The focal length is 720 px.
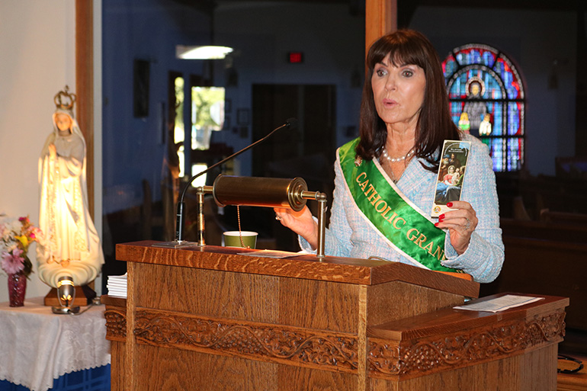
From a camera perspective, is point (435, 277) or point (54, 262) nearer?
point (435, 277)

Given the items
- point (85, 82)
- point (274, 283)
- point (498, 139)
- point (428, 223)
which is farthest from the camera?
point (85, 82)

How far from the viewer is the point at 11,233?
3531mm

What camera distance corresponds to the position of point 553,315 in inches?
68.6

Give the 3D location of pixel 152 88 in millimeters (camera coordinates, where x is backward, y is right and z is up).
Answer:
(-4207, -821, 623)

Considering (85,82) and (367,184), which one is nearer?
(367,184)

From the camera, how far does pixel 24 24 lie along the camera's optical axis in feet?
13.5

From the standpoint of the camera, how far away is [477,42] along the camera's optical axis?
326 centimetres

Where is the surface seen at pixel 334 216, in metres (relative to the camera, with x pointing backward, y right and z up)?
(-2.14, 0.12, -0.06)

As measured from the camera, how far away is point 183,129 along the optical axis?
4.13 meters

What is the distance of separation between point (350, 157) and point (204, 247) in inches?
25.9

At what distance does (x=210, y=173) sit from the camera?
4.05 m

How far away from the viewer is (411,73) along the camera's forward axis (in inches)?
77.9

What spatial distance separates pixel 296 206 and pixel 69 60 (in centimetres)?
296

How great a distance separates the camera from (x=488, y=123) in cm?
322

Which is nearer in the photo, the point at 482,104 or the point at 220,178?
the point at 220,178

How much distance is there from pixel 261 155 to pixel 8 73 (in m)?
1.60

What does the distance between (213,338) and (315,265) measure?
31 centimetres

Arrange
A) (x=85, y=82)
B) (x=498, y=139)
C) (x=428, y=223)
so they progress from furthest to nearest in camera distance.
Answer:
1. (x=85, y=82)
2. (x=498, y=139)
3. (x=428, y=223)

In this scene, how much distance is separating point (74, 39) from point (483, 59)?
2.29 m

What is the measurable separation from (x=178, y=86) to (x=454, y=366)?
3007mm

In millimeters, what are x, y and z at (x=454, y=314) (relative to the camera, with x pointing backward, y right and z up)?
(-1546, 346, -255)

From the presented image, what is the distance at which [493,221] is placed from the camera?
1823 millimetres
